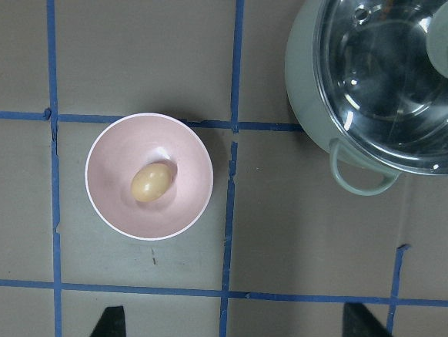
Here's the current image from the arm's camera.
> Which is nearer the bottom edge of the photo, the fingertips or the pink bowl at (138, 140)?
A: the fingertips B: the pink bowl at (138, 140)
A
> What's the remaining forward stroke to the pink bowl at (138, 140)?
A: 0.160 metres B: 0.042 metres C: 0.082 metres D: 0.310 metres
D
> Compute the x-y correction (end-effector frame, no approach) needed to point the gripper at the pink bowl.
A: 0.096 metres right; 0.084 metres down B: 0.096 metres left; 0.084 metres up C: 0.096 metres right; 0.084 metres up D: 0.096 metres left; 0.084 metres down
B
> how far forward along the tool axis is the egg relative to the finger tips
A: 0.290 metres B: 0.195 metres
A
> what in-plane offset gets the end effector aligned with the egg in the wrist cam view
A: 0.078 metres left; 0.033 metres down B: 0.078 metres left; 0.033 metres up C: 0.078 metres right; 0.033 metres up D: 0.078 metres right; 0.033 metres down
B
